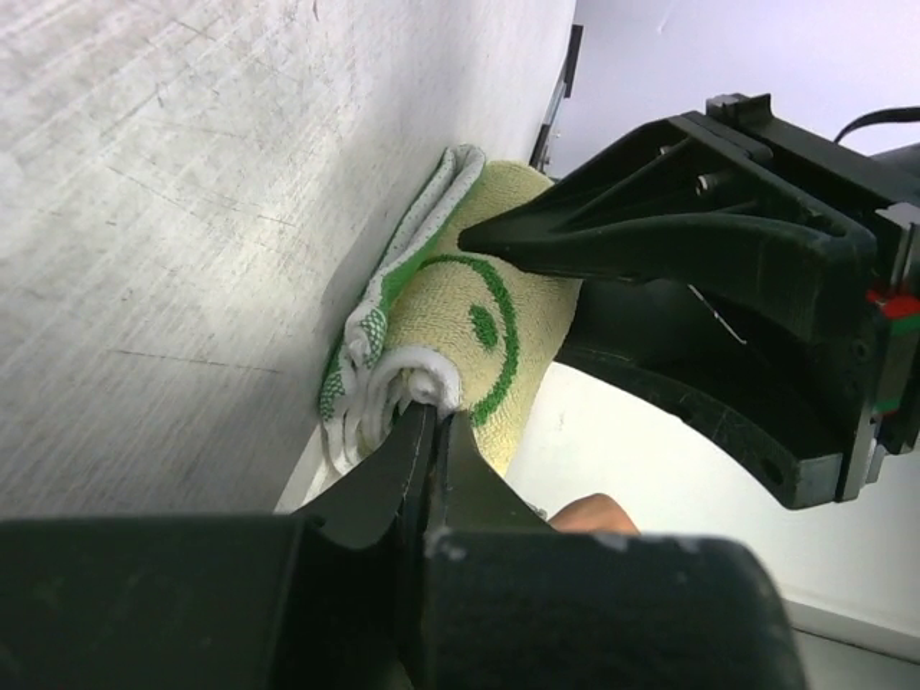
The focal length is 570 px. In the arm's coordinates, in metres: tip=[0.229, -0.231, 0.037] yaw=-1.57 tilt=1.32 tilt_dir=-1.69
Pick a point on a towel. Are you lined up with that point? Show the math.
Towel: pixel (452, 331)
Where the gripper would land if it went straight down: (438, 416)
Error right in the image ≈ 0.017 m
Error up in the image ≈ 0.015 m
Image right, in the arm's axes = (cos(yaw), sin(yaw)) = (cos(-1.57), sin(-1.57)) = (0.001, -1.000)
Image up, in the arm's axes = (-sin(yaw), cos(yaw)) = (1.000, 0.001)
Move = error right × image right + error up × image up = 0.017 × (0.001, -1.000) + 0.015 × (1.000, 0.001) = (0.015, -0.017) m
Goal = tip + move = (0.229, -0.231) + (0.015, -0.017) = (0.244, -0.248) m
Length of the move = √(0.015² + (-0.017)²) = 0.023 m
Lined up (within 0.02 m)? 0.023 ≥ 0.02, so no
